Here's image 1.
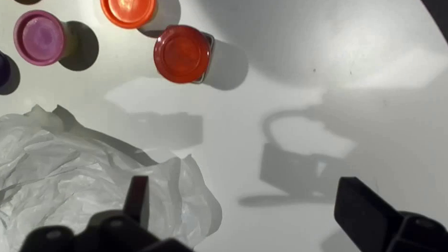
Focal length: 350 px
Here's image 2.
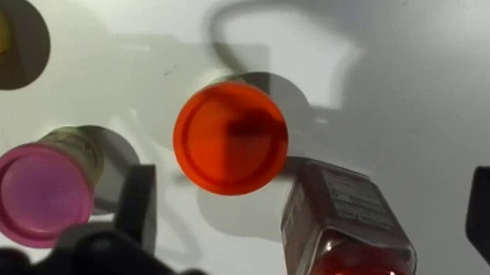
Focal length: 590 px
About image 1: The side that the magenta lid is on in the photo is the left.
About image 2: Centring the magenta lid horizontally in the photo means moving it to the right.
